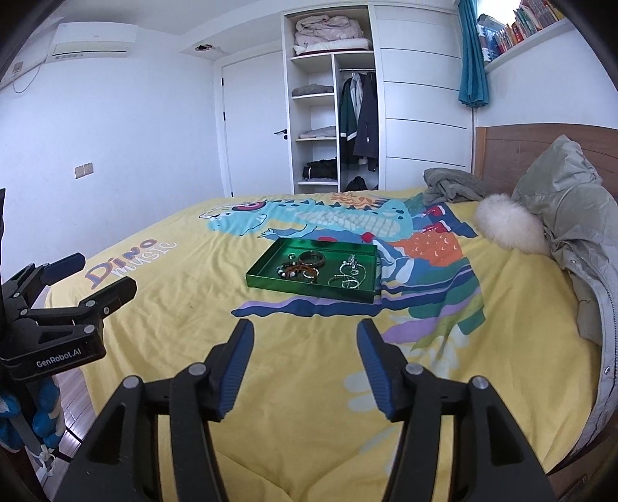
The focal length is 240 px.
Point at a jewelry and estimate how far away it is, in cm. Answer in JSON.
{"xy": [314, 258], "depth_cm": 66.6}
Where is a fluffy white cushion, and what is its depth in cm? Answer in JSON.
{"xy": [503, 220], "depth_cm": 43.6}
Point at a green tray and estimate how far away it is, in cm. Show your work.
Pixel: (340, 250)
Edges: (256, 261), (376, 274)
Apparent span = sqrt((376 - 256)^2 + (274 - 261)^2) = 121 px
Real span: about 31.3 cm
Distance = focal length * real span / apparent span = 240 * 31.3 / 121 = 62.1 cm
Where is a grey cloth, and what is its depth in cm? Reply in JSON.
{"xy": [447, 185], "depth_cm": 83.8}
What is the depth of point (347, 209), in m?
1.060
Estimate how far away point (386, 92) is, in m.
1.326
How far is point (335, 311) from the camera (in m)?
0.475
